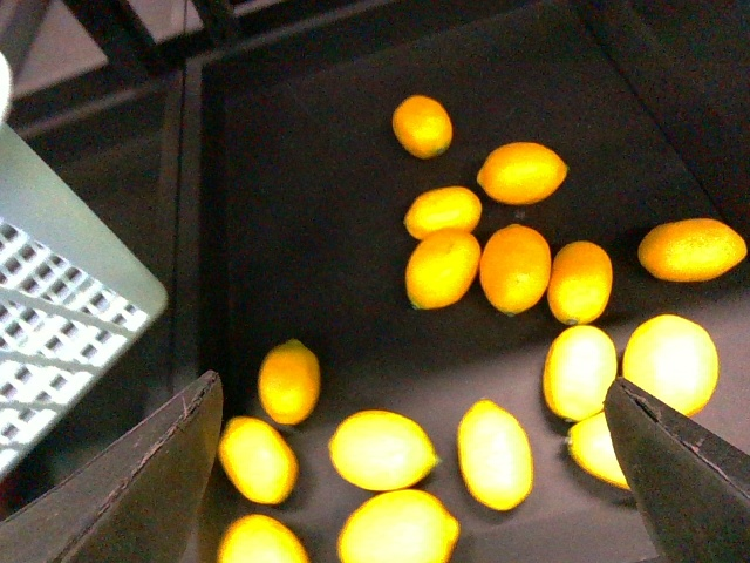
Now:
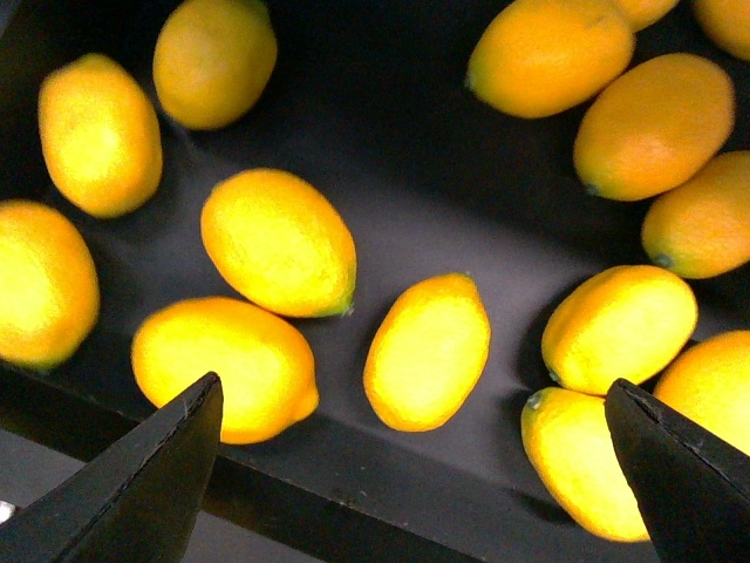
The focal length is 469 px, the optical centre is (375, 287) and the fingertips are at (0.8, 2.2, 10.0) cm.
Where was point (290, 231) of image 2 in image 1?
[383, 438]
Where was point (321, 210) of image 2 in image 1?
[390, 417]
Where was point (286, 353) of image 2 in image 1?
[423, 507]
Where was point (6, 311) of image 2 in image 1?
out of view
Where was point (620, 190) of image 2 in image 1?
[523, 305]
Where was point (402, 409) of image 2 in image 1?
[506, 495]
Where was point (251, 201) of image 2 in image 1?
[354, 437]
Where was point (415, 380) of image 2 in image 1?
[496, 472]
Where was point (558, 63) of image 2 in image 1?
[449, 273]
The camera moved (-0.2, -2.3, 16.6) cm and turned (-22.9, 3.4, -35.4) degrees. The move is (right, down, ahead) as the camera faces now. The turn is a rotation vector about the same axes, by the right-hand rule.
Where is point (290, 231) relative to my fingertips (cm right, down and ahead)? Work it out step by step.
Same point in image 1: (383, 438)
Lens distortion: small
Without the rotation = (383, 438) rotated by (22.9, -3.4, 35.4) degrees = (326, 226)
Shift in x = 326 - 290 = 36 px
Pixels from centre = 326 - 375 = -49 px
Depth = (focal length * move right - pixels from centre * move ahead) / shift = (469 * (-0.2) - (-49) * 16.6) / 36 = (-93.8 - (-813.4)) / 36 = 719.6 / 36 = 20.0 cm
Right of the camera = (x - centre x) * depth / focal length = (290 - 375) * 20.0 / 469 = -3.6 cm
Down from the camera = (y - centre y) * depth / focal length = (231 - 287) * 20.0 / 469 = -2.4 cm
Offset = (right, down, depth) - fingertips = (-3.6, -2.4, 20.0) - (0.8, 2.2, 10.0) = (-4.4, -4.6, 10.0) cm
Would the fingertips close on that exact spot? no
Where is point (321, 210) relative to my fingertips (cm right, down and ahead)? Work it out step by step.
Same point in image 1: (390, 417)
Lens distortion: small, but the point shifts too little to triangulate reliably
Depth by eye ≈ 22.1 cm
Right of the camera = (x - centre x) * depth / focal length = (321 - 375) * 22.1 / 469 = -2.5 cm
Down from the camera = (y - centre y) * depth / focal length = (210 - 287) * 22.1 / 469 = -3.6 cm
Offset = (right, down, depth) - fingertips = (-2.5, -3.6, 22.1) - (0.8, 2.2, 10.0) = (-3.3, -5.8, 12.1) cm
Would the fingertips close on that exact spot? no
